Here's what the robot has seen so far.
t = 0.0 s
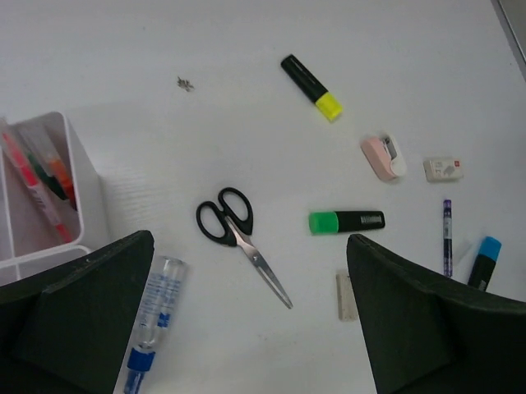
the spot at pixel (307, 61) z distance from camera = 451 millimetres
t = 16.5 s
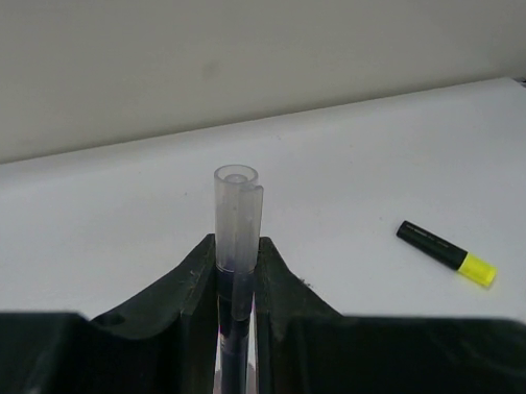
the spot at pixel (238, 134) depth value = 554 millimetres
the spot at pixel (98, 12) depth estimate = 393 millimetres
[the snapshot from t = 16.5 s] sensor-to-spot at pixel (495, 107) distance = 695 millimetres
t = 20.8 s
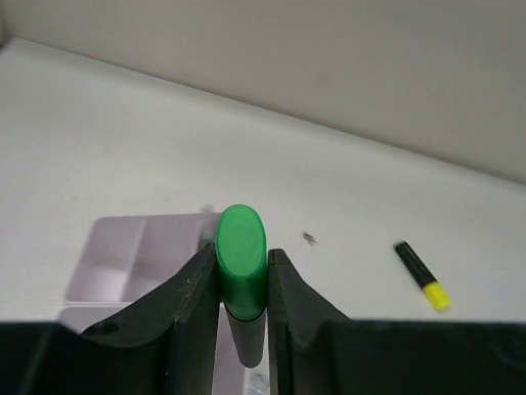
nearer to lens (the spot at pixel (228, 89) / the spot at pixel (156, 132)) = the spot at pixel (156, 132)
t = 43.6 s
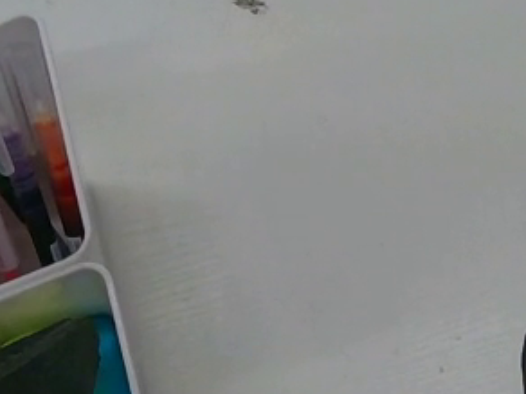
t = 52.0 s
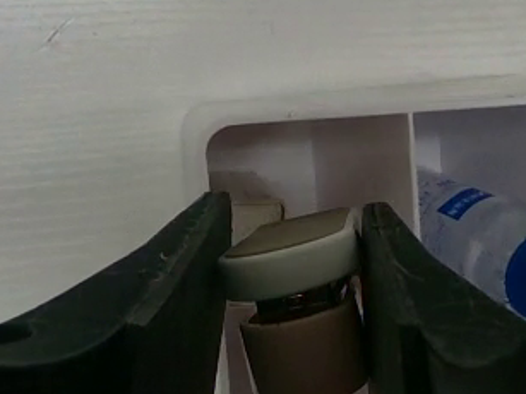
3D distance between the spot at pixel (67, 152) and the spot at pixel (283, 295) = 128 millimetres
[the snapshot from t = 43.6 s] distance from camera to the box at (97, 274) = 222 millimetres
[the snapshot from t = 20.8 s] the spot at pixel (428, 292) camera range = 528 millimetres
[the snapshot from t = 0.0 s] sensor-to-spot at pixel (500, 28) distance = 593 millimetres
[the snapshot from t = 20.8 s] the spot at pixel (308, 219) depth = 556 millimetres
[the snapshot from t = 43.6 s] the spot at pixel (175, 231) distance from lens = 371 millimetres
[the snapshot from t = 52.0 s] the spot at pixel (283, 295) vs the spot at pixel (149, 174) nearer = the spot at pixel (283, 295)
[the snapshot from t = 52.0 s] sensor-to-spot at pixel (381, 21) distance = 240 millimetres
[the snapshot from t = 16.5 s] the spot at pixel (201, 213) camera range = 447 millimetres
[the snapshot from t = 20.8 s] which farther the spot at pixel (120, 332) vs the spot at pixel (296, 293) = the spot at pixel (296, 293)
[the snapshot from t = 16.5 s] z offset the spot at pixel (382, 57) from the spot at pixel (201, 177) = 132 millimetres
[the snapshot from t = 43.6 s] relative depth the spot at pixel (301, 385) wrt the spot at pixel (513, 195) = -54 millimetres
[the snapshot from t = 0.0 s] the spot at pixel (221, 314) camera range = 345 millimetres
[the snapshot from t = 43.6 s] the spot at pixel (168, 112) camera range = 399 millimetres
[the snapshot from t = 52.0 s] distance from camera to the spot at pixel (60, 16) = 219 millimetres
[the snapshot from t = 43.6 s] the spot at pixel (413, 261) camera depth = 376 millimetres
